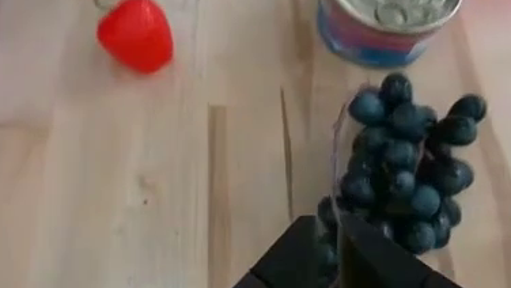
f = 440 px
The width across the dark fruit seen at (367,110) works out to 0.020 meters.
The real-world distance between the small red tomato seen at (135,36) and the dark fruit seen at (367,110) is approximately 0.136 meters.
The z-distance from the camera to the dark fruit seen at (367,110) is 0.235 meters.
